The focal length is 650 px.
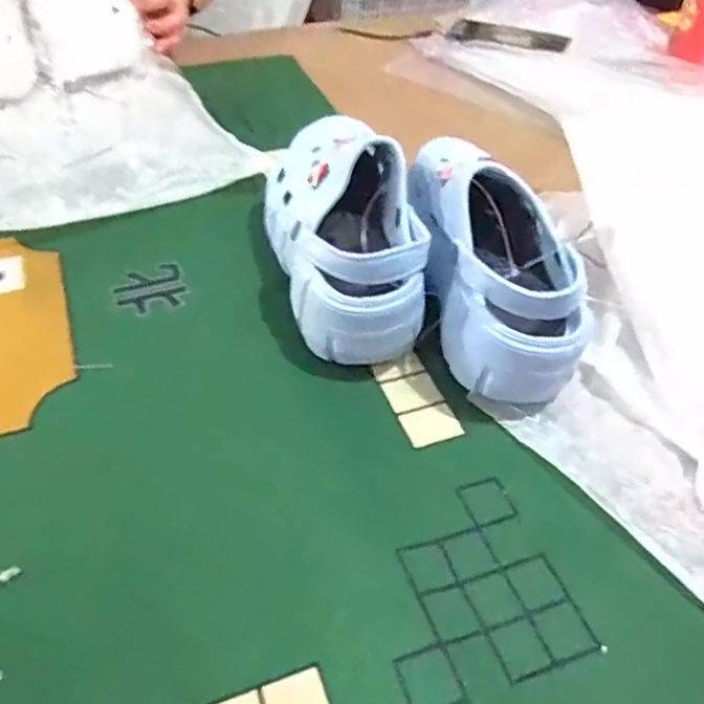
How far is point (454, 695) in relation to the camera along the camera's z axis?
32.9 cm

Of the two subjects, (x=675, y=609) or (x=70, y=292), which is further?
(x=70, y=292)

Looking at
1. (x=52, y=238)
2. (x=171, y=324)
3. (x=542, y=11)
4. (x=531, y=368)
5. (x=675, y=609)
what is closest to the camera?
(x=675, y=609)

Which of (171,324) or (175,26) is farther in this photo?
(175,26)

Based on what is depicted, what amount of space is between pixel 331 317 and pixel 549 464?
0.18 meters

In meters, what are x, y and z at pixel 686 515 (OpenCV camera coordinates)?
(0.213, 0.104, 0.415)

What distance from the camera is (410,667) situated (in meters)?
0.34

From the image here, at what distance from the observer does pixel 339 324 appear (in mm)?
456

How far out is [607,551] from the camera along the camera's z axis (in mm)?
398

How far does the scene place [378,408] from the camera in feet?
1.52

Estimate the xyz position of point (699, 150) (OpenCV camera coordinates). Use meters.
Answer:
(0.354, -0.206, 0.666)

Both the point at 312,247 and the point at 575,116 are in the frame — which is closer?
the point at 312,247

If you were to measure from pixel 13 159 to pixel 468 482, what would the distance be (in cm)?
47.2

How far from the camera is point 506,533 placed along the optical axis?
15.82 inches

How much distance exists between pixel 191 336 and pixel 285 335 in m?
0.07

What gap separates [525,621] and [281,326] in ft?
0.87

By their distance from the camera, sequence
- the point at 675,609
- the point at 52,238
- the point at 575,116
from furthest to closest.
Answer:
the point at 575,116 > the point at 52,238 > the point at 675,609

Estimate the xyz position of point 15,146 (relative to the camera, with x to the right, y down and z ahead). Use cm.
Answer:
(-30.2, -18.4, 58.6)

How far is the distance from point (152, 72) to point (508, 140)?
40.3 cm

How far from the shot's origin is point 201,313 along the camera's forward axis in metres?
0.50

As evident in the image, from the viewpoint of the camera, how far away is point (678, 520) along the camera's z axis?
413 mm

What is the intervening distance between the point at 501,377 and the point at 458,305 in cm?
5.9

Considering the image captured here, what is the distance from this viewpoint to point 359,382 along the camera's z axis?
479 millimetres
